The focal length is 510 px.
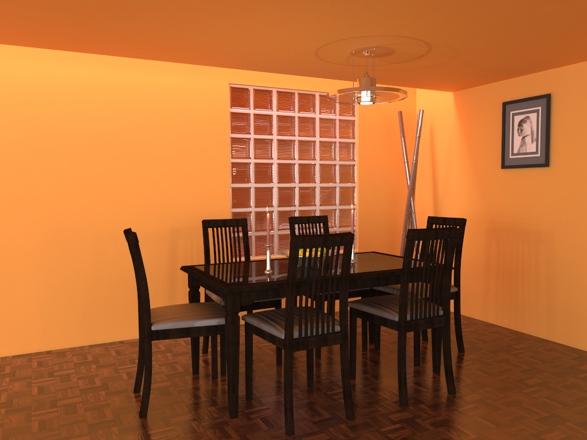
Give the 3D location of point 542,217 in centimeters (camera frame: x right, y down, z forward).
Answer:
(160, -1, 327)

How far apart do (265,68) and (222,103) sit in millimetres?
543

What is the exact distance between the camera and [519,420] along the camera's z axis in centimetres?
214

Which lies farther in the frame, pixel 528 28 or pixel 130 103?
pixel 130 103

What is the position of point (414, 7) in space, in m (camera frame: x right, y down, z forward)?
(0.49, -0.86, 2.07)

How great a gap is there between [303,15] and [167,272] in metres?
1.96

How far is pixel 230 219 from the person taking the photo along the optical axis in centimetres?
309

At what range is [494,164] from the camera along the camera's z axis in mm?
3589

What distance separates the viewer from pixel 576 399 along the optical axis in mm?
2353

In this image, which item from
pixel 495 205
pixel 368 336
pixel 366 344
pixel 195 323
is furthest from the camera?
pixel 495 205

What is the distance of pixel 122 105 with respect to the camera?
3229mm

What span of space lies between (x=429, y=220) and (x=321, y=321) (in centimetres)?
140

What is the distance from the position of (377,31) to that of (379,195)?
195 cm

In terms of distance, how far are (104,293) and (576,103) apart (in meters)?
3.13

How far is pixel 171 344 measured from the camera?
321cm

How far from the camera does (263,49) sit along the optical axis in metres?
2.68

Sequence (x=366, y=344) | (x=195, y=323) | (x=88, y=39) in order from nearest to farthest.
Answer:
(x=195, y=323)
(x=88, y=39)
(x=366, y=344)

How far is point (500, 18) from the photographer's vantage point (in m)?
2.21

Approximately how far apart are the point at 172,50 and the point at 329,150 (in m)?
1.61

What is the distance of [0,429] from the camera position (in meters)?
2.09

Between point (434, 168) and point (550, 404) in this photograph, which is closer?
point (550, 404)

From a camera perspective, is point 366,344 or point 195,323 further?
point 366,344

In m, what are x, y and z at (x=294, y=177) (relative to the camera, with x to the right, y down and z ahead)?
(0.01, -0.32, 3.83)
